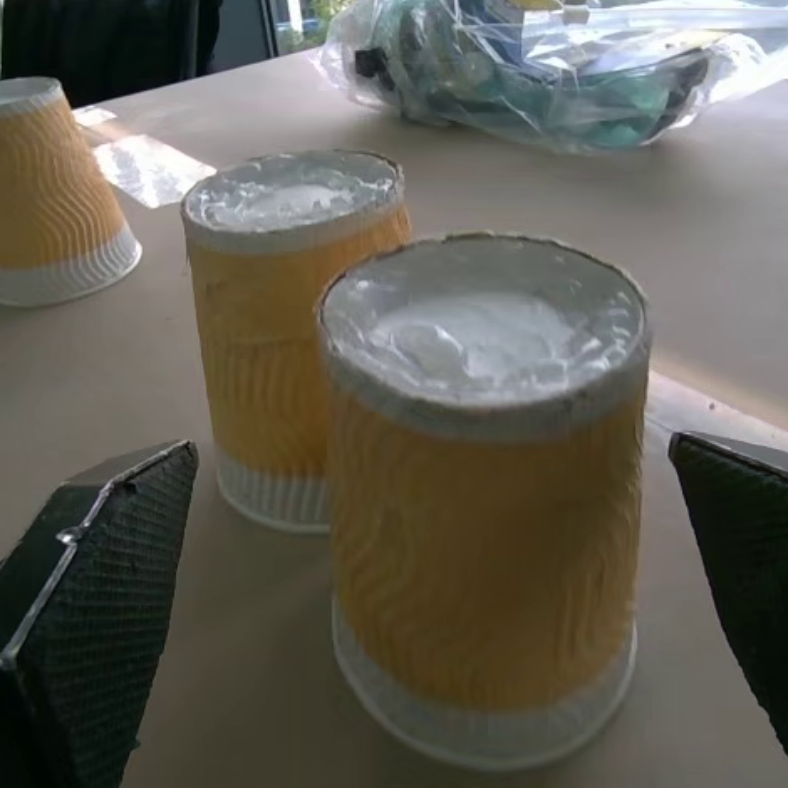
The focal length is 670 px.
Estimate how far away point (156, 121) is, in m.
0.552
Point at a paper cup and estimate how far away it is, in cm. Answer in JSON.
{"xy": [54, 242], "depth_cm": 28.9}
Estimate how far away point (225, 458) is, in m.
0.184
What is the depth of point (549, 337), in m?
0.102
